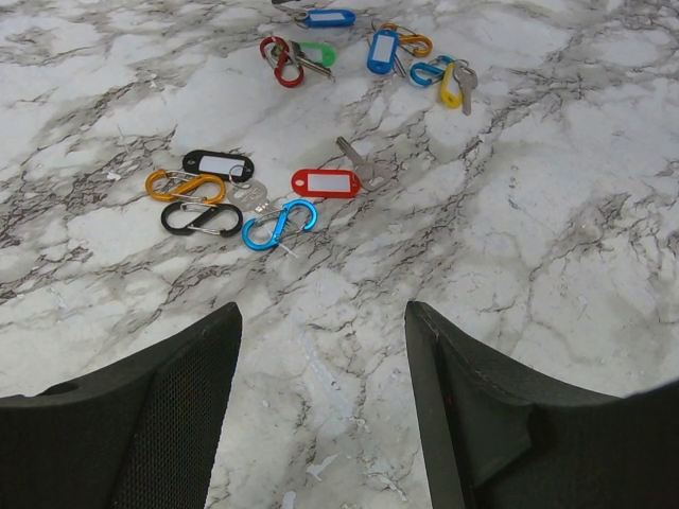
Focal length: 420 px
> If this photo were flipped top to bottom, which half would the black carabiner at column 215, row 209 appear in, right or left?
left
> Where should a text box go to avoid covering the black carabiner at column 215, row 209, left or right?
right
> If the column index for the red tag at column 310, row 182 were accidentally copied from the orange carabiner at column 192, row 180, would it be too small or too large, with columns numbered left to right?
too small
